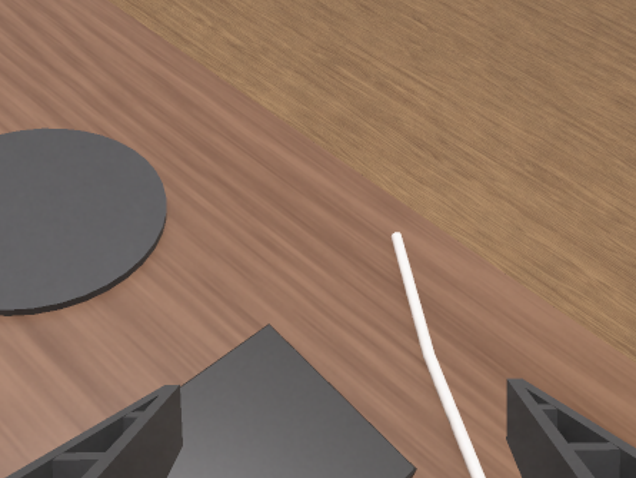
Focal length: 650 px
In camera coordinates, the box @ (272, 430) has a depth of two hundred nine millimetres.
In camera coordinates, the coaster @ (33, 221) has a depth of two hundred eighty-one millimetres.
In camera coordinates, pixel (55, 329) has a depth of two hundred fifty-three millimetres.
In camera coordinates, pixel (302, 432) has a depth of two hundred ten millimetres.
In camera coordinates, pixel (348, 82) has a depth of one thousand four hundred thirty-six millimetres.
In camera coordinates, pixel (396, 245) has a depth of two hundred ninety-seven millimetres.
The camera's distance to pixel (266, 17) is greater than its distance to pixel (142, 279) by one thousand two hundred ninety-six millimetres.
